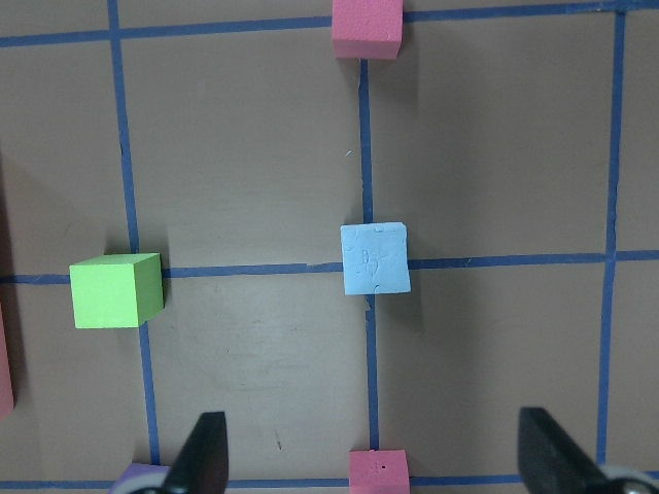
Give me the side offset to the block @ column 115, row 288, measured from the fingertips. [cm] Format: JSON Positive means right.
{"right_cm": -21.1}

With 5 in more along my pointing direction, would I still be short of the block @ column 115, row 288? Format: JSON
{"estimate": true}

